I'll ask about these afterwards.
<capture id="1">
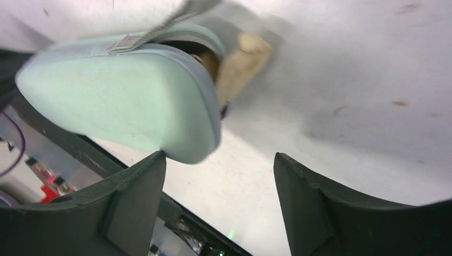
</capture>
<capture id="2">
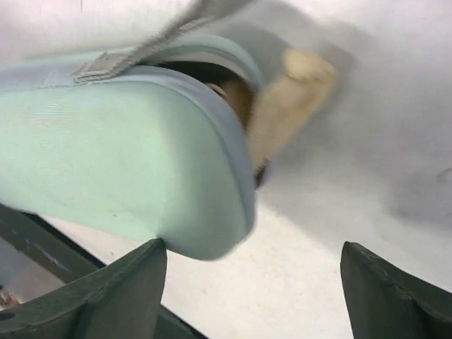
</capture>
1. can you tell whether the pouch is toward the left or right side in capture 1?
left
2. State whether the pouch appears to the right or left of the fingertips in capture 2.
left
